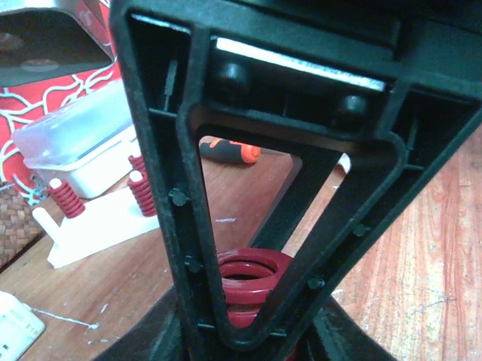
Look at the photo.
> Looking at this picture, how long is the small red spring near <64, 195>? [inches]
1.9 inches
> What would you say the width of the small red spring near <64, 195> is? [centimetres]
2.8 centimetres
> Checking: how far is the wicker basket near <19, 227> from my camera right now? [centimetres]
39.6 centimetres
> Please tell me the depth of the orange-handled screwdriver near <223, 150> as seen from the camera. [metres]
0.463 metres
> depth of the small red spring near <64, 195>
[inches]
16.4 inches
